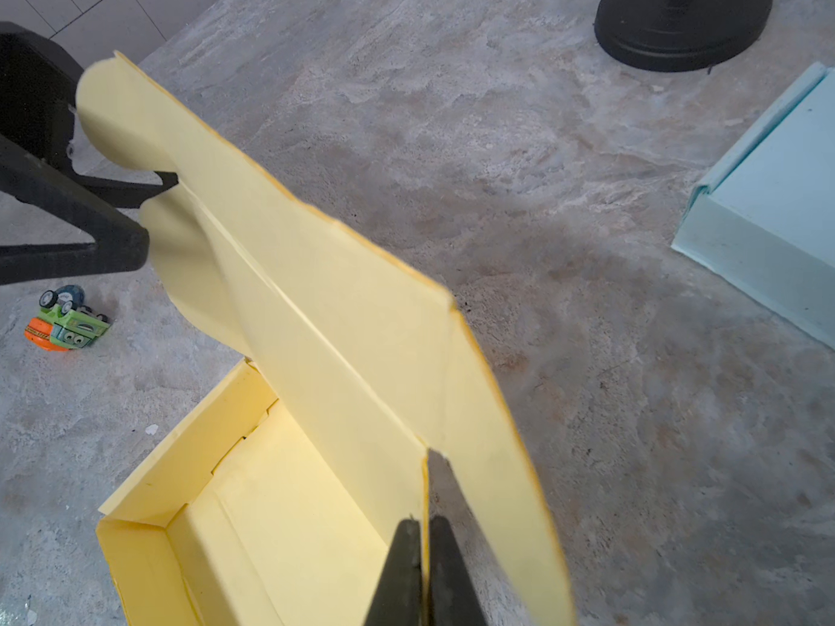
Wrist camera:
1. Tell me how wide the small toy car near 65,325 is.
Best guess: 4.8 centimetres.
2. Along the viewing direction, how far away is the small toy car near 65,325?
Close to 29.9 centimetres.
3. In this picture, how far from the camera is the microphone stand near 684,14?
About 29.2 centimetres from the camera.
